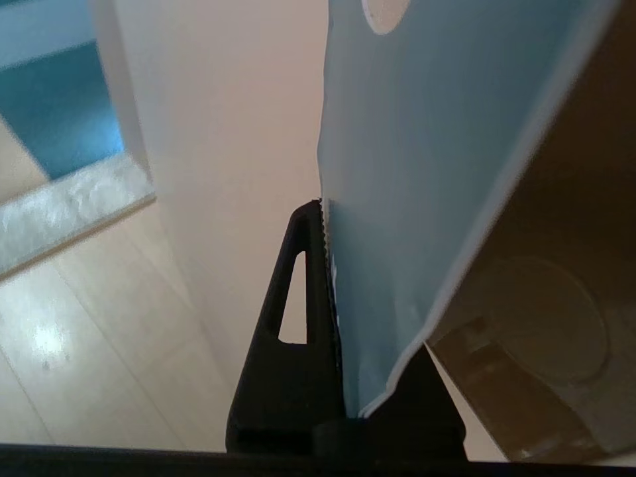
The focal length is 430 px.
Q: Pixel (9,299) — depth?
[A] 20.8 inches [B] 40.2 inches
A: [B] 40.2 inches
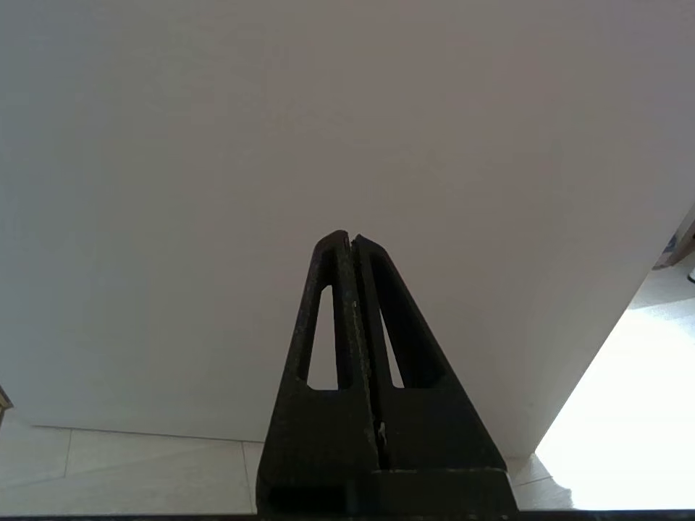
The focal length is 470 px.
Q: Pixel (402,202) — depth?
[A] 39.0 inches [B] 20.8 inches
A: [B] 20.8 inches
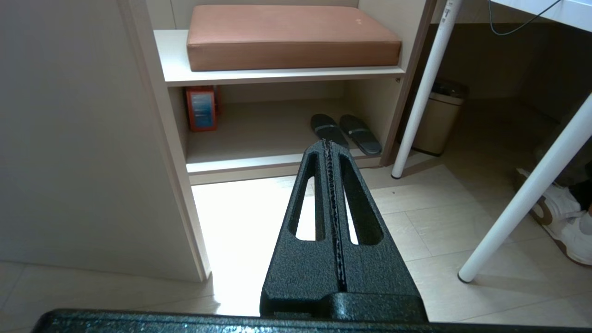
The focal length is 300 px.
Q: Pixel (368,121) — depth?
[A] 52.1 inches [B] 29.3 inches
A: [A] 52.1 inches
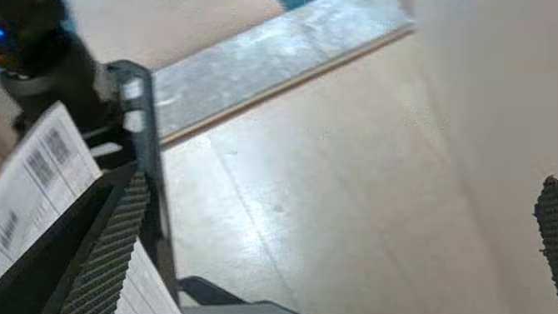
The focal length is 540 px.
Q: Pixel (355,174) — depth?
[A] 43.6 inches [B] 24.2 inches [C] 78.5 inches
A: [A] 43.6 inches
